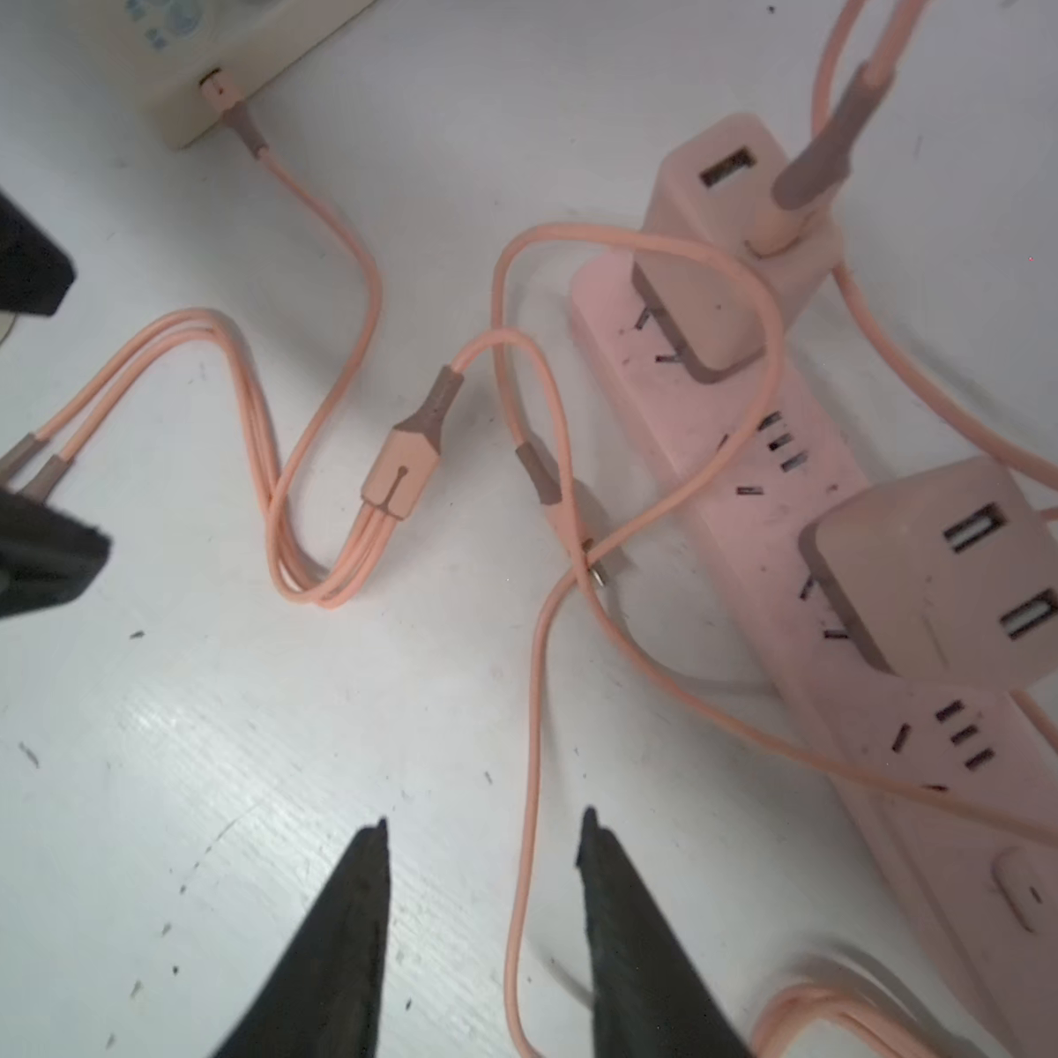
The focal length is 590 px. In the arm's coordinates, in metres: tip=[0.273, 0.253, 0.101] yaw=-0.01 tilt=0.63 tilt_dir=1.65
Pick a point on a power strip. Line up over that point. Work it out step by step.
Power strip: pixel (758, 551)
Going straight down, the gripper lands at: (501, 749)
Offset right in the picture ~ 0.071 m
Offset up in the picture ~ 0.056 m
Picture right, in the arm's axes = (cos(yaw), sin(yaw)) = (cos(-0.01), sin(-0.01)) = (1.000, -0.010)
Picture up, in the arm's axes = (-sin(yaw), cos(yaw)) = (0.010, 1.000)
Move = offset right * picture right + offset up * picture up = 0.071 * (1.000, -0.010) + 0.056 * (0.010, 1.000) = (0.072, 0.055) m
Target = tip + move = (0.273, 0.253) + (0.072, 0.055) = (0.345, 0.308) m
Distance to move = sqrt(0.072**2 + 0.055**2) = 0.091 m
Lined up before the move (within 0.02 m)? 0.091 >= 0.02, so no
